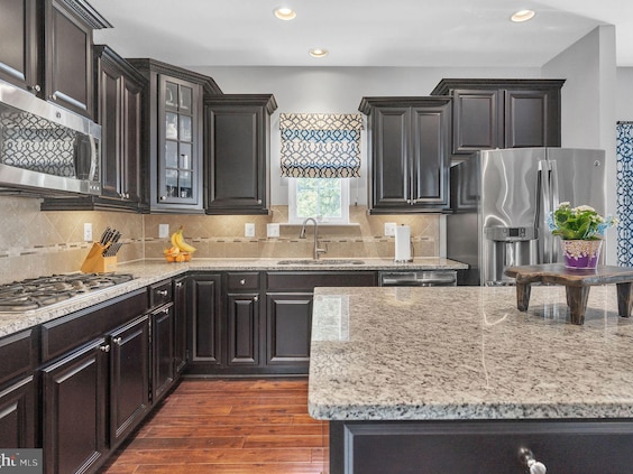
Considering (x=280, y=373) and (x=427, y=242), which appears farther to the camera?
(x=427, y=242)

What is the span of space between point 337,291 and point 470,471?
49.9 inches

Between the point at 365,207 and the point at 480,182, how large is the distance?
1187 mm

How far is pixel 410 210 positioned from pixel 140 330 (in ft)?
7.63

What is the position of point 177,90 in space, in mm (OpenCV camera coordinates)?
(-1104, -1172, 3390)

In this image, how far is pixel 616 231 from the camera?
325 centimetres

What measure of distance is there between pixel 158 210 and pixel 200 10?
57.9 inches

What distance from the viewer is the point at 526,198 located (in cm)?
311

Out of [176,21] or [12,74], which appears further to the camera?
[176,21]

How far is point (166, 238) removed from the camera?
3951 millimetres

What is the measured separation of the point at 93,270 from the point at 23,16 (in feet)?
4.82

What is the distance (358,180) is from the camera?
4.02 meters

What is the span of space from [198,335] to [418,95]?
293cm

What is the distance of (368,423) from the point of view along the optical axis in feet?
2.41

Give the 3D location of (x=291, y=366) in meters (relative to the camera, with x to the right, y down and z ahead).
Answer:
(-0.20, 1.04, 3.38)

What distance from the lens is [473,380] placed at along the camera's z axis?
0.79m

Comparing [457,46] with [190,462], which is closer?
[190,462]

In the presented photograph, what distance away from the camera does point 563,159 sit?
308 cm

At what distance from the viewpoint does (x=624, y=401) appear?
0.70m

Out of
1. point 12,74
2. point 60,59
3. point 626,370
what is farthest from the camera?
point 60,59

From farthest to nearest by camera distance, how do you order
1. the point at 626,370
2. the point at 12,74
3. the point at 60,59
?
the point at 60,59, the point at 12,74, the point at 626,370

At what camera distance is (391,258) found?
13.2ft

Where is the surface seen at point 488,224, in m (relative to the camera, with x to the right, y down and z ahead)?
(1.29, -0.09, 3.13)
